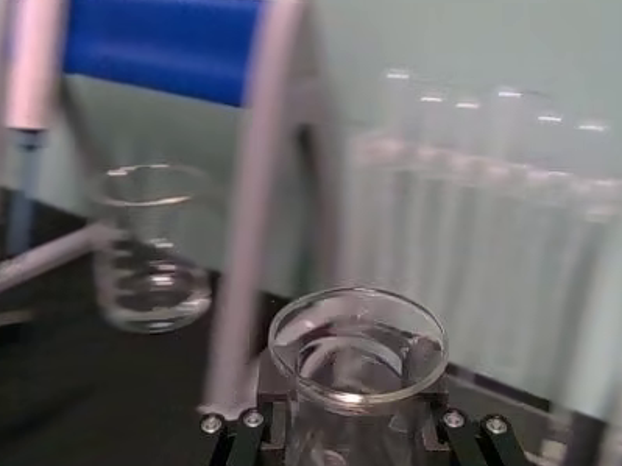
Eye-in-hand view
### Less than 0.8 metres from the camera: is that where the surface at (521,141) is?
yes

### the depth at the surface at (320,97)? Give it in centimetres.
The depth is 39.6 centimetres.

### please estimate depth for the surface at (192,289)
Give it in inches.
The surface at (192,289) sits about 20.8 inches away.

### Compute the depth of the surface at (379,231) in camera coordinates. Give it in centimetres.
I'd estimate 42.2 centimetres.

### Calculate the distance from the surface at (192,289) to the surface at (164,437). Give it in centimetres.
About 14.7 centimetres apart.

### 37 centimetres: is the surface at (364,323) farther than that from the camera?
no

